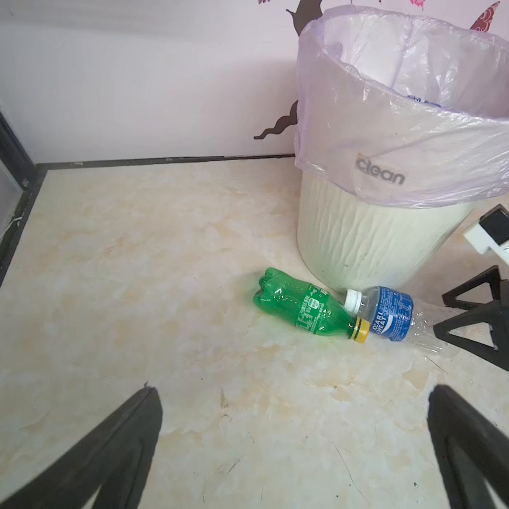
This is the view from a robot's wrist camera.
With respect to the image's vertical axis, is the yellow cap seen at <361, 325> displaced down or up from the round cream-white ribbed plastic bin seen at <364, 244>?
down

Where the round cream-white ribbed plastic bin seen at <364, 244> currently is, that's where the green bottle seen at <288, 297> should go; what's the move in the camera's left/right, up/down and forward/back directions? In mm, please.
right by 96, up by 67, back by 26

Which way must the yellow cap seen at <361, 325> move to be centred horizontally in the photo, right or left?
left

